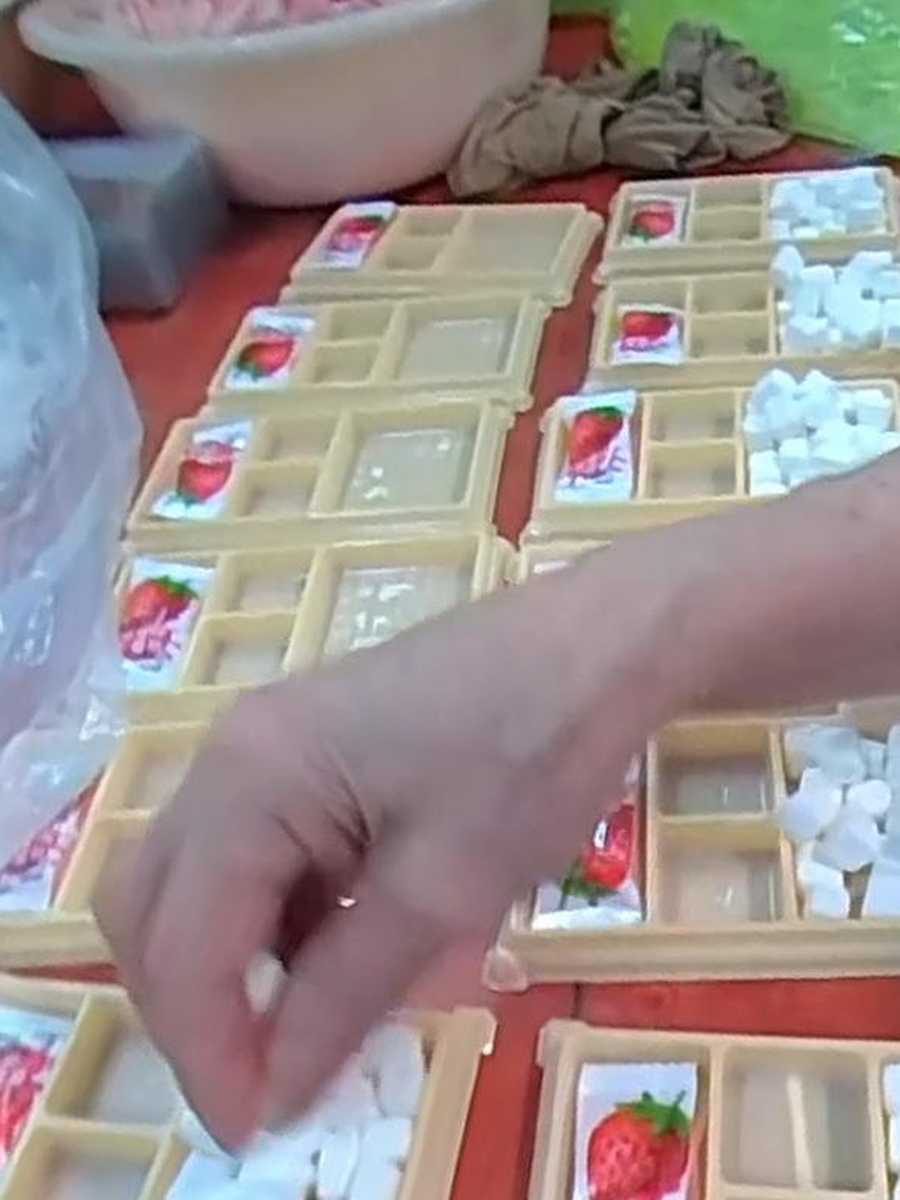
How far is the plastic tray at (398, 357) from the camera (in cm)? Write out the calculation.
Edges: (232, 339), (538, 350)
Real size ≈ 12.9 cm
Apparent size = √((538 - 232)² + (350 - 339)²) = 306 px
Focal length ≈ 1180 px
Distance = focal length × real size / apparent size = 1180 × 12.9 / 306 = 49.7 cm
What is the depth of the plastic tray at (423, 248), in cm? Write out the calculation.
Edges: (301, 254), (587, 258)
Real size ≈ 13.4 cm
Apparent size = √((587 - 301)² + (258 - 254)²) = 286 px
Distance = focal length × real size / apparent size = 1180 × 13.4 / 286 = 55.3 cm
